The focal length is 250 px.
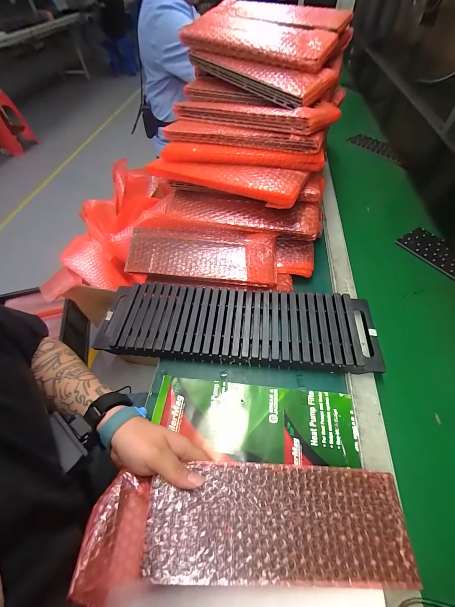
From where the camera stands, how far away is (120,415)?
31.0 centimetres

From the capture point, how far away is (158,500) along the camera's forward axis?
0.27 metres

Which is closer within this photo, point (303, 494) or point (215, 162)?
point (303, 494)

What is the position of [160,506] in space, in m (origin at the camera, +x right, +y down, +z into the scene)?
(-0.072, 0.215, 0.270)

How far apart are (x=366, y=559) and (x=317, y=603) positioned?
0.07 metres

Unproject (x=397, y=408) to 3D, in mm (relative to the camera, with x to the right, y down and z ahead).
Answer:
(370, 229, 557)

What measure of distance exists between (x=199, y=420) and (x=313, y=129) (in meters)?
0.48

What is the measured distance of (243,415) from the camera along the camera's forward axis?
0.37 meters

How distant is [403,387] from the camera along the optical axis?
0.56 metres

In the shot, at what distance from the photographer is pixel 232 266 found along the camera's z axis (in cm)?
47.3

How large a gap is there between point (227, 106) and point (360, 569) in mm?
700

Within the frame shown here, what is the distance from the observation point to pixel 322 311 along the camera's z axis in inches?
17.20

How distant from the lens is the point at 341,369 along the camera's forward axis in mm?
397

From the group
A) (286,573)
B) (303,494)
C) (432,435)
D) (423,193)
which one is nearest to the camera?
(286,573)

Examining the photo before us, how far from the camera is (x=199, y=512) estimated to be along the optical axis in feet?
0.89

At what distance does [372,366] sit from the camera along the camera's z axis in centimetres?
38.2

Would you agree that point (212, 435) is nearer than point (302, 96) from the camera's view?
Yes

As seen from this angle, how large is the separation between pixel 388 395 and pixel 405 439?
0.09 m

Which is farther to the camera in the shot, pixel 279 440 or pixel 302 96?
pixel 302 96

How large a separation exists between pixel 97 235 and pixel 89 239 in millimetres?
30

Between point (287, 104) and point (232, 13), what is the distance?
0.987ft

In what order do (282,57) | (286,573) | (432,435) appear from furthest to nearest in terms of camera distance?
1. (432,435)
2. (282,57)
3. (286,573)

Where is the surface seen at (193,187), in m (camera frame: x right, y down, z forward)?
(-0.067, -0.226, 0.493)
